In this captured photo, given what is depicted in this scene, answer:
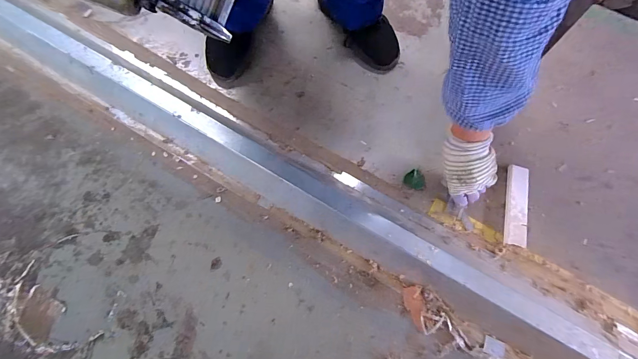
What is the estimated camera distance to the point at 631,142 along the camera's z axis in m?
0.621

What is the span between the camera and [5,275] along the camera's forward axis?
18.43 inches

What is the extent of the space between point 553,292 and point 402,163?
12.27 inches

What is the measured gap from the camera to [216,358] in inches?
17.31

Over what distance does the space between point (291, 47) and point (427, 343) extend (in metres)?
0.612

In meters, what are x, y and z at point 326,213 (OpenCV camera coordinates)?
(0.012, 0.055, 0.494)

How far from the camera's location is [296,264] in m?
0.491

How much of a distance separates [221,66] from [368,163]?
14.27 inches

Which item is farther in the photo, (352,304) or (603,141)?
(603,141)

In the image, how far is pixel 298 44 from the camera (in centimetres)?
67.0

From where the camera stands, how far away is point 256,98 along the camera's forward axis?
614mm

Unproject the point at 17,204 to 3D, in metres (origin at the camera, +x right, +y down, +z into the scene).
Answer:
(-0.514, 0.044, 0.523)

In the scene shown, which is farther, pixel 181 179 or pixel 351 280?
pixel 181 179

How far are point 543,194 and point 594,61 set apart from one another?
37.9cm

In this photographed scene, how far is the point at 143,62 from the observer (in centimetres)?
63.4

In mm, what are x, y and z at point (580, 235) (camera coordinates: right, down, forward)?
(458, 98, 537)

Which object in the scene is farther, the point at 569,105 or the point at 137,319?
the point at 569,105

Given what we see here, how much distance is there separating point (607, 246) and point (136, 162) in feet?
2.774

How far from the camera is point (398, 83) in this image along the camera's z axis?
0.642 metres

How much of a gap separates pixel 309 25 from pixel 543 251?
647mm

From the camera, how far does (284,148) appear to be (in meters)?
0.564
